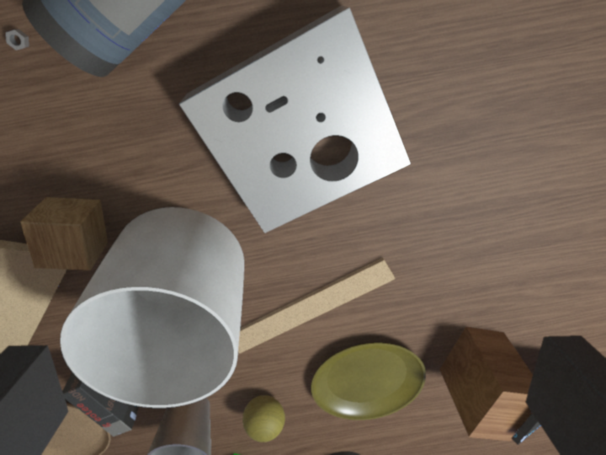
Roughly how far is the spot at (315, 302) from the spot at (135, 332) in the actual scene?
194mm

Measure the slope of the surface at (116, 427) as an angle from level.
0 degrees

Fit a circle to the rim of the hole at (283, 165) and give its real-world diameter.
24mm

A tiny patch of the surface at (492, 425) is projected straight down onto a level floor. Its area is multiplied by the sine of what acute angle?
90 degrees

